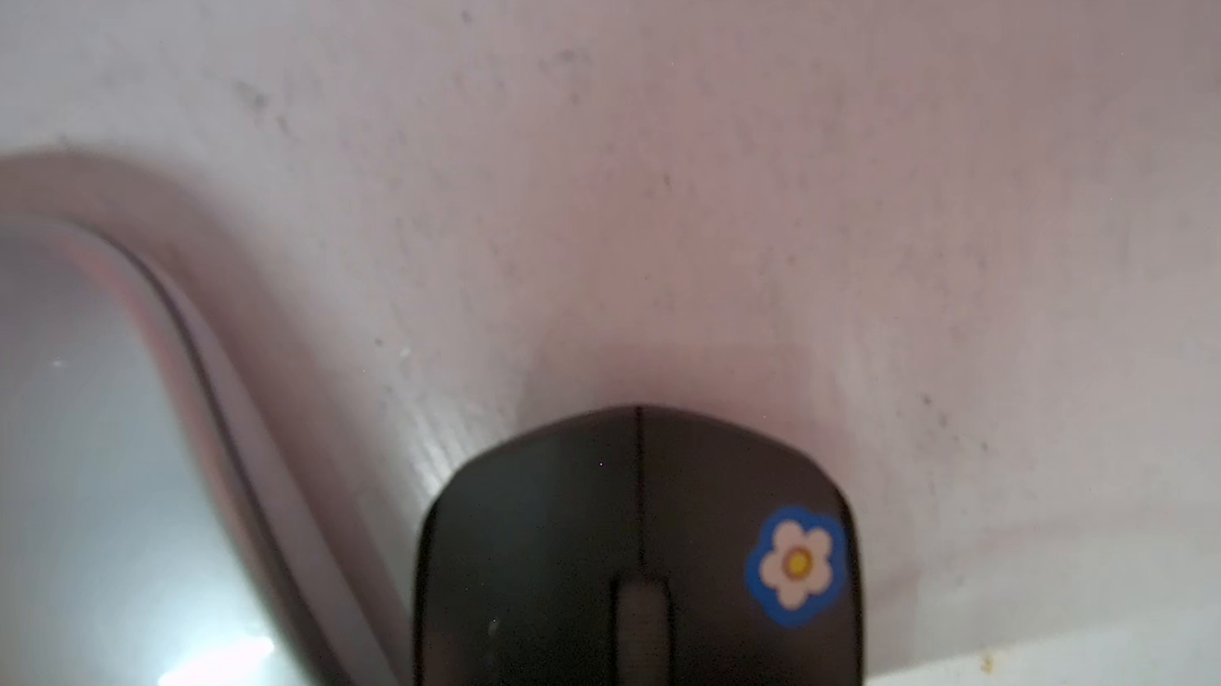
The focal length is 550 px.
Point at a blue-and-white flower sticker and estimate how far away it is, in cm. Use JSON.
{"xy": [801, 553], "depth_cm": 6.8}
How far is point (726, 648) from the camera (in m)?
0.067
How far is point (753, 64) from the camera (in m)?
0.063
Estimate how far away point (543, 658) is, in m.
0.067
